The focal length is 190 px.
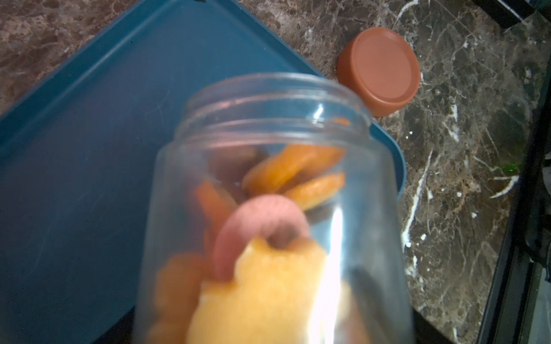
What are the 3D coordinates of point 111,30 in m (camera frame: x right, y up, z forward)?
(-0.121, 0.097, 0.146)

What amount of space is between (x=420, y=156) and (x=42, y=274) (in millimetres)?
325

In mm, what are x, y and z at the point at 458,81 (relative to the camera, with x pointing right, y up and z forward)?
(231, 98, 237)

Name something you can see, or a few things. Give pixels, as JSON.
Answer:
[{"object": "jar", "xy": [267, 179]}, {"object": "cookies", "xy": [295, 169]}]

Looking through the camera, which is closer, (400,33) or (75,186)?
(75,186)

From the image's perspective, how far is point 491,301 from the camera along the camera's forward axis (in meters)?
0.20

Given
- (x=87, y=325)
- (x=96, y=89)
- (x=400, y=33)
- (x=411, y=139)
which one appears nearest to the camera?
(x=87, y=325)

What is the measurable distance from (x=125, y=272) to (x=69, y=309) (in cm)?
3.4

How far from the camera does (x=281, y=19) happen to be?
0.20m

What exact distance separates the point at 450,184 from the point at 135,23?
0.34m

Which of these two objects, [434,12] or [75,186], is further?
[434,12]

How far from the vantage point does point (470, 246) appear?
0.20m

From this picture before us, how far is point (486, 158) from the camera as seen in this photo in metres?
0.23

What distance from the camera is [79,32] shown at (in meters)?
0.15

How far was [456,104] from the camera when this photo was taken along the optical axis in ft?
0.76

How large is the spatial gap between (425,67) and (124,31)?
308mm

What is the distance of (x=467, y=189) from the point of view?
214 mm

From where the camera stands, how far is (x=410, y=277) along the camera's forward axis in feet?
0.60
